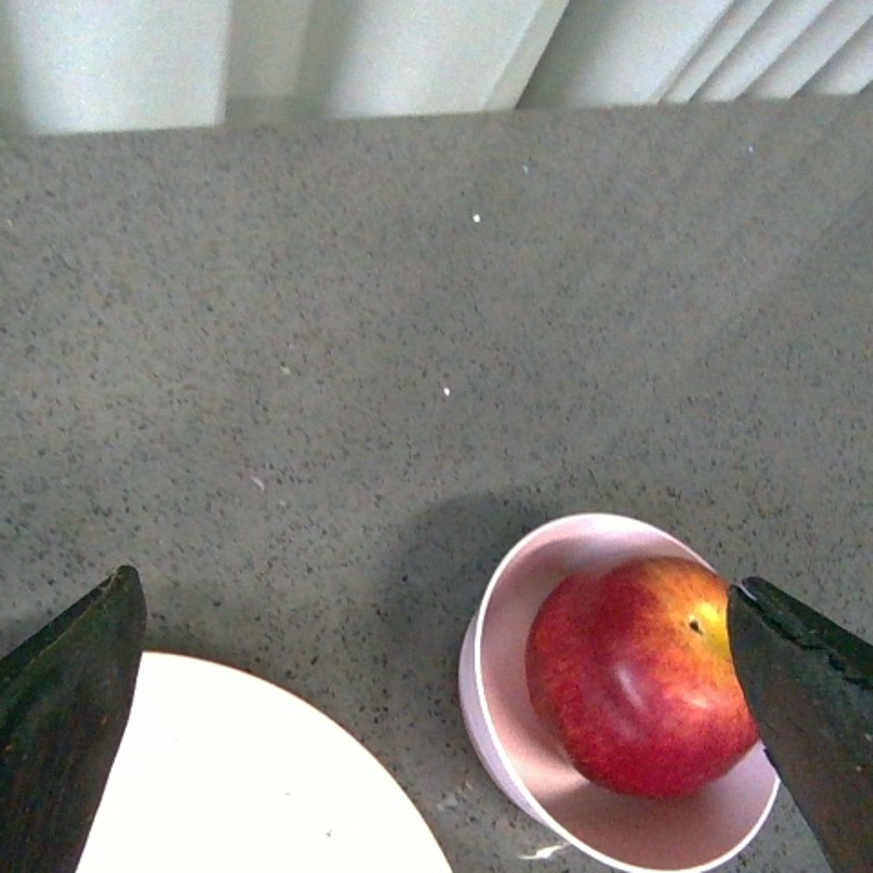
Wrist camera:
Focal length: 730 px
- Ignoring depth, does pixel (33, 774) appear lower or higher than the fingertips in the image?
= lower
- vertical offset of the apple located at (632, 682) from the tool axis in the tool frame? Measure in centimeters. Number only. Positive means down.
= 11
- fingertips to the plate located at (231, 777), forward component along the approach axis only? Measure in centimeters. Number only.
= 7
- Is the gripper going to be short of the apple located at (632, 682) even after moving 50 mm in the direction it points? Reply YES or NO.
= YES
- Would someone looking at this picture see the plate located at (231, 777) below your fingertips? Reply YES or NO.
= YES
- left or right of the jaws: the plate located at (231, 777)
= left
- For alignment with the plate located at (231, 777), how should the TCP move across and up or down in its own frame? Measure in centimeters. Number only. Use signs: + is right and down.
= (-5, 14)
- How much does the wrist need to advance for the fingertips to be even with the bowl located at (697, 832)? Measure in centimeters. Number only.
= 6
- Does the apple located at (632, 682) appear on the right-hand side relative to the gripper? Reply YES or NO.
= YES
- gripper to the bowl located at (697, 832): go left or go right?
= right
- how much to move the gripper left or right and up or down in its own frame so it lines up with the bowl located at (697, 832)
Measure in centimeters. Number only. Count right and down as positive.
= (10, 15)
